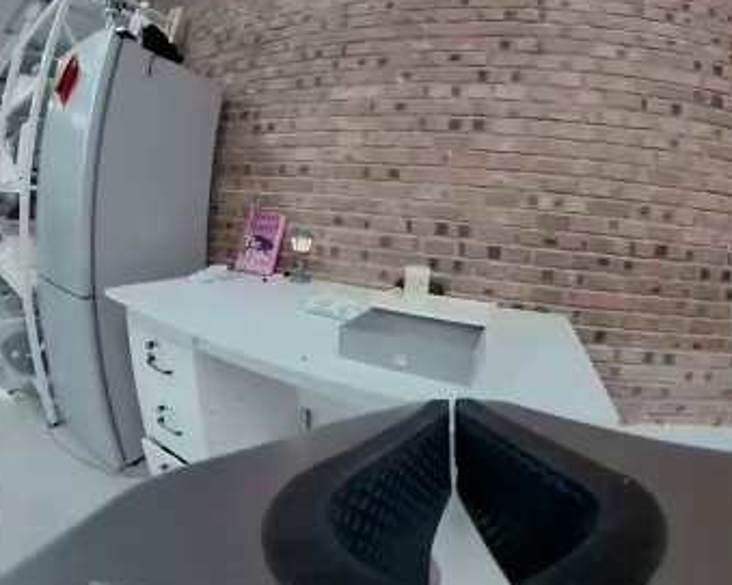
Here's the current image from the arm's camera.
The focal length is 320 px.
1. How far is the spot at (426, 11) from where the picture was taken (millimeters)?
about 895 millimeters
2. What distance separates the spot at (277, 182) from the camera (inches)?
about 49.4 inches
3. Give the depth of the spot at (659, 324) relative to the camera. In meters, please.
about 0.771 meters
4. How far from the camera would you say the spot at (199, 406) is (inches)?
about 32.3 inches
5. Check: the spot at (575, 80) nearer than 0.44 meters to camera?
no
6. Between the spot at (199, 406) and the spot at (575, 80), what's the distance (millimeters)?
about 1426 millimeters
